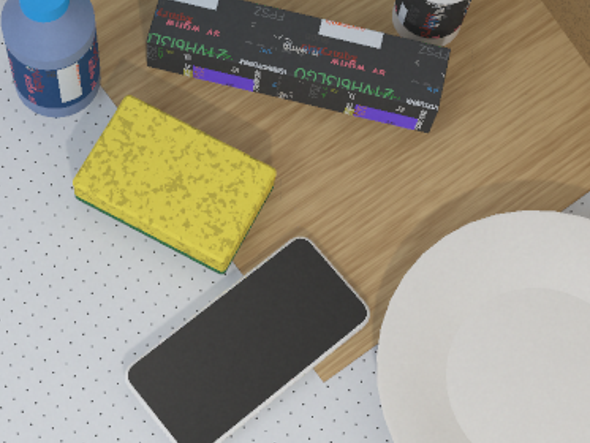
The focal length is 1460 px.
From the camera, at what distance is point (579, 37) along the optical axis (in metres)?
0.986

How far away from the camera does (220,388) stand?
893mm

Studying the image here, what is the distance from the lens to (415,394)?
2.941ft

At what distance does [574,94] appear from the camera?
98.7 cm
